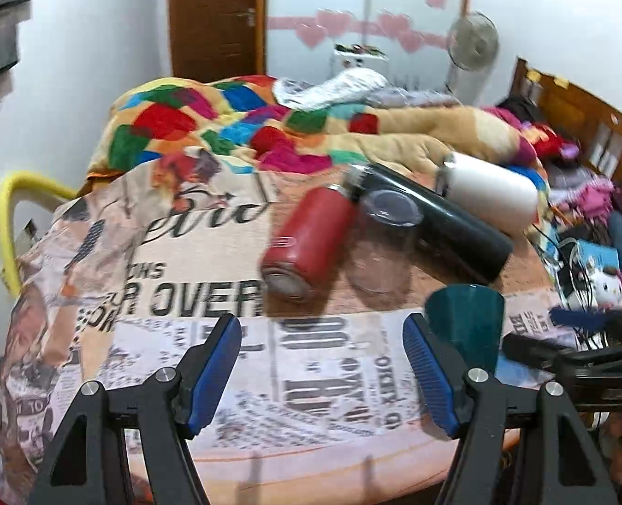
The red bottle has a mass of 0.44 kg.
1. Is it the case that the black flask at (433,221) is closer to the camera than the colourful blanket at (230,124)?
yes
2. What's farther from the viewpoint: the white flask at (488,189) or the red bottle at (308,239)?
The white flask.
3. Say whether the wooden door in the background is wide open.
No, it's closed.
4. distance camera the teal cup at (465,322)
Looks like 16.8 cm.
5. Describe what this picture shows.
Black gripper fingers with blue pads reach over a surface covered in a newspaper-style print, where several bottles and a dark green cup sit in front of a colourful blanket.
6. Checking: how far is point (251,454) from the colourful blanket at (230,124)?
Best guess: 82.7 cm.
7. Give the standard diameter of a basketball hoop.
18 inches (about 46 cm)
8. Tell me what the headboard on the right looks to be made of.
It appears to be made of wood.
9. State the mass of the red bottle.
The red bottle has a mass of 0.44 kg.
